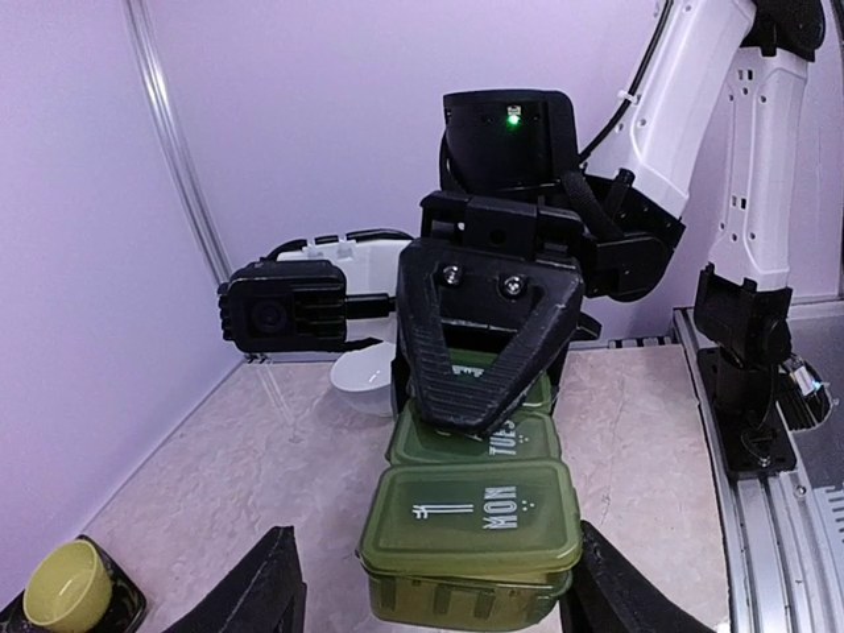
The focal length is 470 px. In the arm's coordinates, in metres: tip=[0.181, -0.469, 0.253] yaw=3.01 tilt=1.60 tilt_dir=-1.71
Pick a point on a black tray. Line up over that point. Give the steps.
Black tray: at (127, 607)
Going straight down, the gripper lands at: (429, 547)
Gap right in the image ≈ -0.359 m
Gap up in the image ≈ 0.122 m (as if seen from straight overhead; perspective puts the point's pixel below the landing spot)
Image right, in the arm's axes = (cos(yaw), sin(yaw)) = (cos(3.01), sin(3.01)) = (-0.991, 0.131)
Image up, in the arm's axes = (-sin(yaw), cos(yaw)) = (-0.131, -0.991)
Move = gap right × image right + gap up × image up = -0.359 × (-0.991, 0.131) + 0.122 × (-0.131, -0.991) = (0.340, -0.168) m
Goal = tip + move = (0.181, -0.469) + (0.340, -0.168) = (0.521, -0.637) m
Distance to move = √(0.340² + (-0.168)²) = 0.379 m
Lined up already (within 0.02 m)? 0.379 ≥ 0.02, so no
